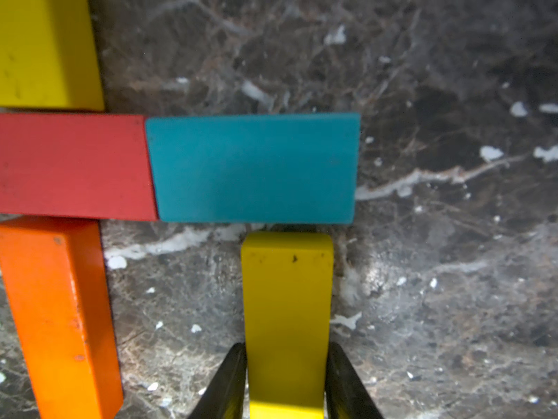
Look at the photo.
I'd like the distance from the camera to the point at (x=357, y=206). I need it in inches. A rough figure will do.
3 inches
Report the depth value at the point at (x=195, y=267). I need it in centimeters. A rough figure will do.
9 centimeters
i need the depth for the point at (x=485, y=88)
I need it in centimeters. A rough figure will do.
7 centimeters
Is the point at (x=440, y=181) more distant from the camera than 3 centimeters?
Yes
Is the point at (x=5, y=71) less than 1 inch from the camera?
No
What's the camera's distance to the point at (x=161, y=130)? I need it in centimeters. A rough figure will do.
7 centimeters
